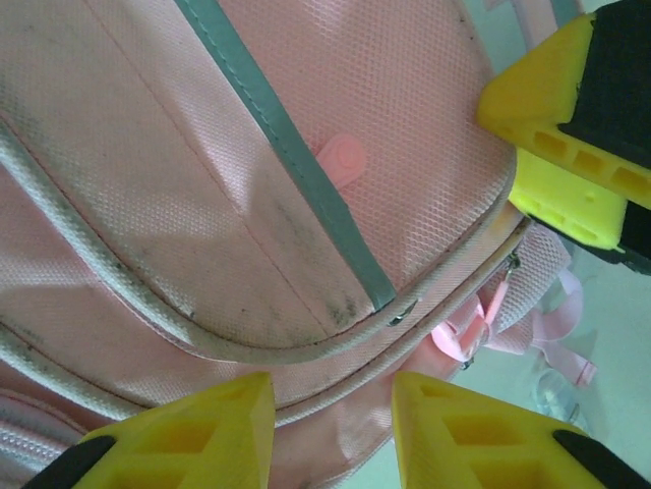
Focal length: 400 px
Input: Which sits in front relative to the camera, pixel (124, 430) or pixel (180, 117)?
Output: pixel (124, 430)
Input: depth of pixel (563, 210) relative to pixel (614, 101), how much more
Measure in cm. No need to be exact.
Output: 5 centimetres
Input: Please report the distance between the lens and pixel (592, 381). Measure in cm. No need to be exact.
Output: 38 centimetres
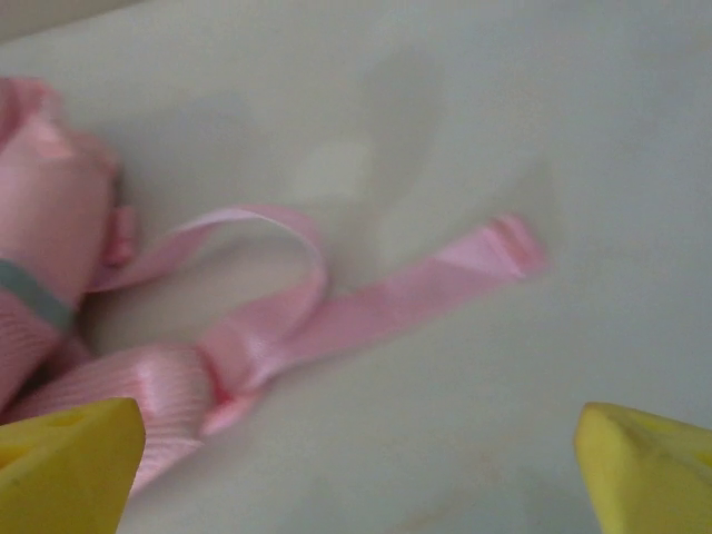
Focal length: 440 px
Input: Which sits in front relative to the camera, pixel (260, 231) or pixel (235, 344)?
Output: pixel (235, 344)
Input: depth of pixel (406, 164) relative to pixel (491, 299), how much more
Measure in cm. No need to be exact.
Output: 4 centimetres
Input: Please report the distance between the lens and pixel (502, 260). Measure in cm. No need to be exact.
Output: 17 centimetres
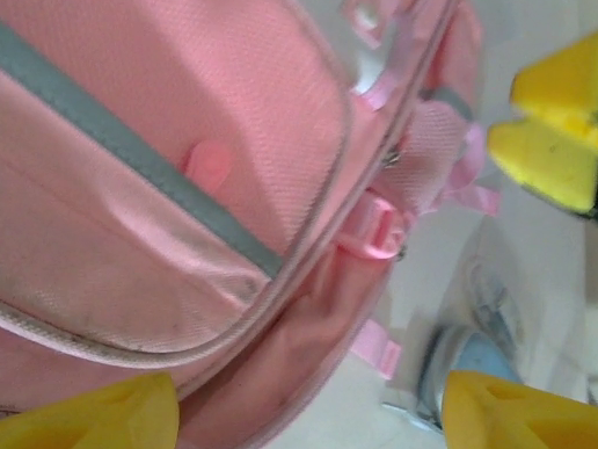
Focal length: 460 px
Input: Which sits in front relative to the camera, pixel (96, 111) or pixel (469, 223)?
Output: pixel (96, 111)
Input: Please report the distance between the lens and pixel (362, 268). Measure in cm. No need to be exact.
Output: 22 centimetres
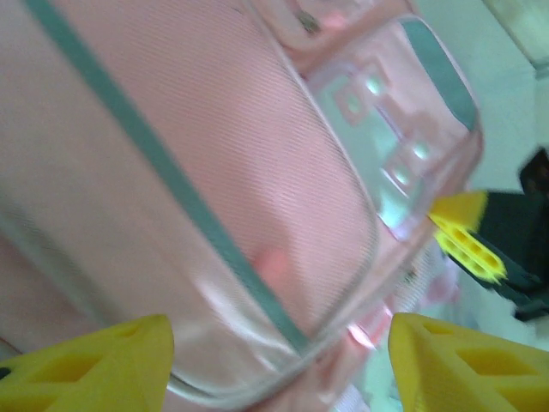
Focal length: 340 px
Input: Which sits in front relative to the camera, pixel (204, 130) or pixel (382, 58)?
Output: pixel (204, 130)
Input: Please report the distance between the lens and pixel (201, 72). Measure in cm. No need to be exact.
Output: 16 centimetres
